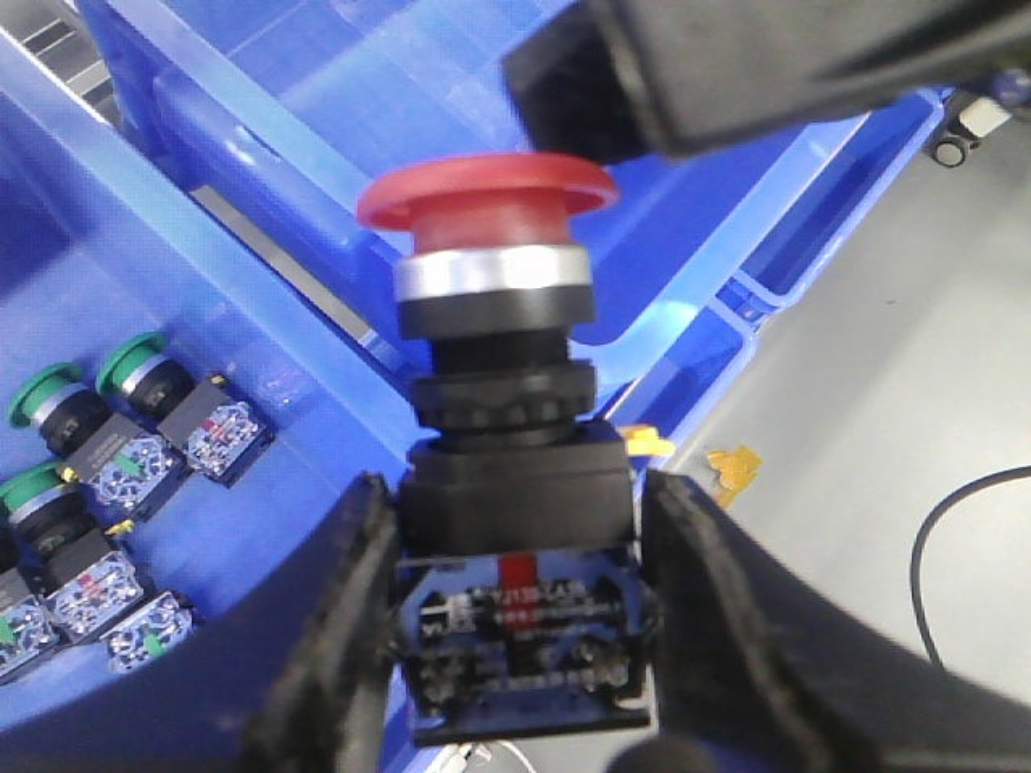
Of the blue bin and the red mushroom-head button, nearest the camera position is the red mushroom-head button.
The estimated width of the red mushroom-head button is 0.5 in.
The maximum extent of the red mushroom-head button is roughly 1.4 in.
